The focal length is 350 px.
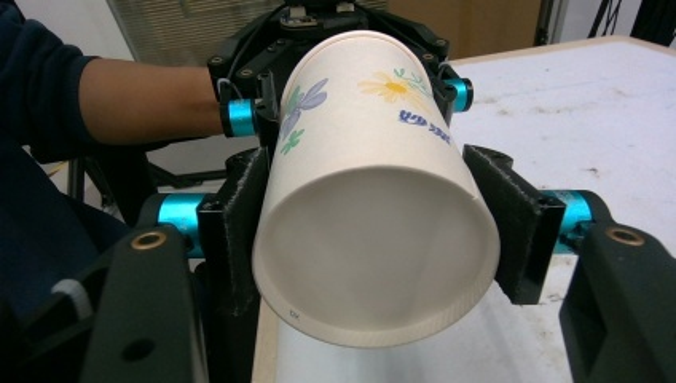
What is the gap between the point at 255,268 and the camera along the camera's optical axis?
0.257 feet

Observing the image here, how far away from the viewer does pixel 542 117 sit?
369mm

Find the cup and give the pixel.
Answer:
(367, 160)

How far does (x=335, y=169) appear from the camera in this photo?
65 millimetres

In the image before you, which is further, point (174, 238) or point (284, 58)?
point (284, 58)

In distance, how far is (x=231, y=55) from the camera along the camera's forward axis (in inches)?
6.32

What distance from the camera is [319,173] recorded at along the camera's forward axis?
6.6 cm

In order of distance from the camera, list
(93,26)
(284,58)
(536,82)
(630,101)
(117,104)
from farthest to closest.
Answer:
(93,26) → (536,82) → (630,101) → (117,104) → (284,58)

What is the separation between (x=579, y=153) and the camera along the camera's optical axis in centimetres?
30.7

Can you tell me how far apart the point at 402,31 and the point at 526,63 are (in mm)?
414

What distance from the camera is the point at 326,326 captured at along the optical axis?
0.085 meters

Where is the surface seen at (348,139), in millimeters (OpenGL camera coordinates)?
(2, 11, -73)

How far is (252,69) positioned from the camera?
155mm

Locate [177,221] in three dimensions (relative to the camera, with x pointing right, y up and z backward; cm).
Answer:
(-3.4, -0.6, -7.3)

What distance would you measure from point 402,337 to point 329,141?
51 millimetres

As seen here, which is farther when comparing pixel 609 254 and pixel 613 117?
pixel 613 117

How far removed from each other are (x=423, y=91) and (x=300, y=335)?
0.159 m

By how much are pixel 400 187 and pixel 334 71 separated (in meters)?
0.053
